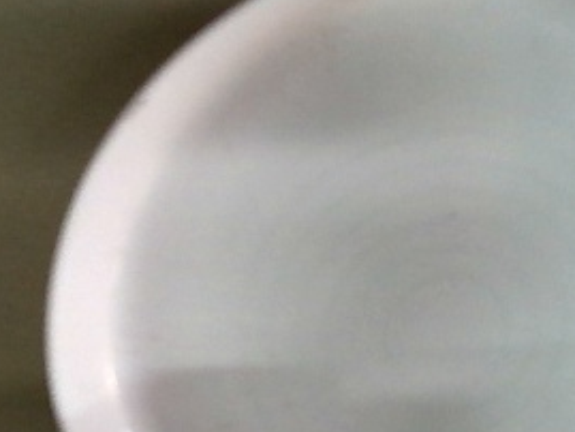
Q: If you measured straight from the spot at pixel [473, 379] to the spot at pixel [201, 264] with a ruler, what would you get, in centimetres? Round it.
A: 7 centimetres
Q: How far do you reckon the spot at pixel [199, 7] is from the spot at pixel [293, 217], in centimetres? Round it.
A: 5 centimetres
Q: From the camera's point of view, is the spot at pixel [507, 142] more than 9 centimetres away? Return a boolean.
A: true
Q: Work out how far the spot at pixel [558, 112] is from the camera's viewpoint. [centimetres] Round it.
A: 18 centimetres
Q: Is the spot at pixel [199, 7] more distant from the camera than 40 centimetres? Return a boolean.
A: false
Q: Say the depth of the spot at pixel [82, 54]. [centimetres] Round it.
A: 18 centimetres
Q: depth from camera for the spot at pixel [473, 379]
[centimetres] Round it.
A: 21 centimetres
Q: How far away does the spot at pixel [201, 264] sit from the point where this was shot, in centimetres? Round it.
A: 19 centimetres
